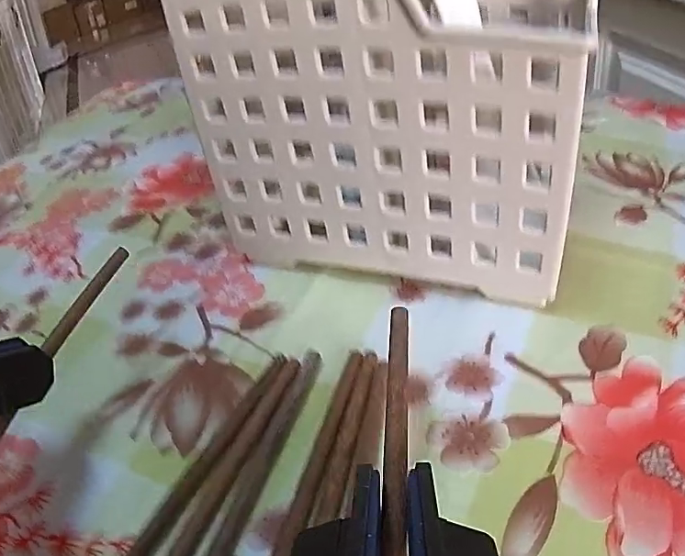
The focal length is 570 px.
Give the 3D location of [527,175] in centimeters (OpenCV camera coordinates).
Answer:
(6.0, -3.5, 17.8)

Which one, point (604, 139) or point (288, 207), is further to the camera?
point (604, 139)

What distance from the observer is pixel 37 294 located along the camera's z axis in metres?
0.270

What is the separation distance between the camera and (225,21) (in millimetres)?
181

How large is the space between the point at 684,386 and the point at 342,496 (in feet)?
0.413

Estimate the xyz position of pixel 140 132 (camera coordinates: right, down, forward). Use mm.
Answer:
(-160, -117, 420)

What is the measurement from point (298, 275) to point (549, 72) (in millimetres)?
138

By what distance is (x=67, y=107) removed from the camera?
9.917ft

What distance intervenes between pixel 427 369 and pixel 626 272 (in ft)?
0.334

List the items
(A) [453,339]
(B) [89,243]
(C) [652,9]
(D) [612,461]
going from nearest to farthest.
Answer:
1. (D) [612,461]
2. (A) [453,339]
3. (B) [89,243]
4. (C) [652,9]

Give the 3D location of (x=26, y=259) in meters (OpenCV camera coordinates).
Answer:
(-0.189, -0.016, 0.302)

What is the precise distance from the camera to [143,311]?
24.5 centimetres

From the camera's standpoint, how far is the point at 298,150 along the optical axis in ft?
0.686

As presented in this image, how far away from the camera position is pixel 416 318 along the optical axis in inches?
8.55

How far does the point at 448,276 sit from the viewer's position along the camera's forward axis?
219 mm

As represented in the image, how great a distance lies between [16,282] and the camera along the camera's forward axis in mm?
284

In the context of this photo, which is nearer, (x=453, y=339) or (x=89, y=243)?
(x=453, y=339)

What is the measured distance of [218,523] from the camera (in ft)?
0.521

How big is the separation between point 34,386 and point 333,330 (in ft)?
0.369

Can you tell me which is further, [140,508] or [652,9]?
[652,9]

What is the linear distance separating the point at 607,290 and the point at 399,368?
0.354ft

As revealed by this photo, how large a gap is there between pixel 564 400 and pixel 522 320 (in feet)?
0.132

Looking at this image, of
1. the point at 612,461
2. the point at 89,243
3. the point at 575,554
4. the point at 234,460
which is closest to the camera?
the point at 575,554
